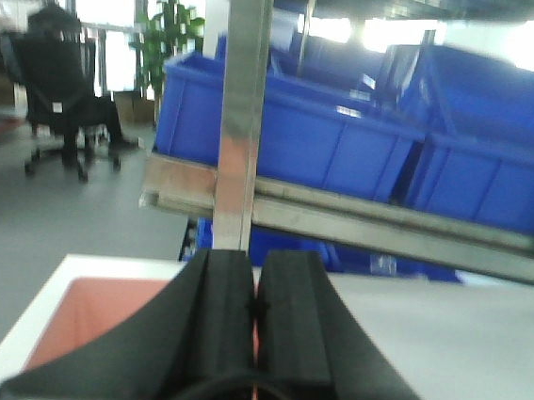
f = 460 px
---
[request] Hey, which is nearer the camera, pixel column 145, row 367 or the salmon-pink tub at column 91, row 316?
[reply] pixel column 145, row 367
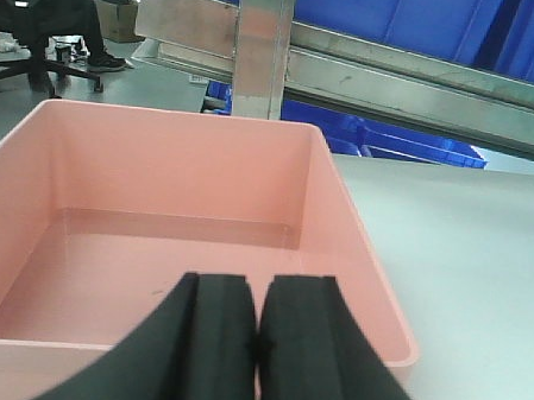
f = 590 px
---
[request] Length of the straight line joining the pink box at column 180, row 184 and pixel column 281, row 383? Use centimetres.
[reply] 45.1 cm
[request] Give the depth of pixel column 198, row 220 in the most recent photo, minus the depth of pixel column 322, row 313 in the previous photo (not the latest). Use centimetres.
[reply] 44.4 cm
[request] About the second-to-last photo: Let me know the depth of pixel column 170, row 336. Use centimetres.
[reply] 7.7 cm
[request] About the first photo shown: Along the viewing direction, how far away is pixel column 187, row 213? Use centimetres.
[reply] 83.5 cm
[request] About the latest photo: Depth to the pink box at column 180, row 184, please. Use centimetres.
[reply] 52.3 cm
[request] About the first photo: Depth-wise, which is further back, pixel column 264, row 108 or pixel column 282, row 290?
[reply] pixel column 264, row 108
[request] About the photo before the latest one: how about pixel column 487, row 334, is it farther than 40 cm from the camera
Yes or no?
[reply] yes
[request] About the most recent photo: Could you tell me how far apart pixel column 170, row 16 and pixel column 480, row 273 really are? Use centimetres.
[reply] 44.3 cm
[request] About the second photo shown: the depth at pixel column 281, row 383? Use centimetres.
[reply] 8.1 cm
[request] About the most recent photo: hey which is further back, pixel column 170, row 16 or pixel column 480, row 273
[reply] pixel column 170, row 16
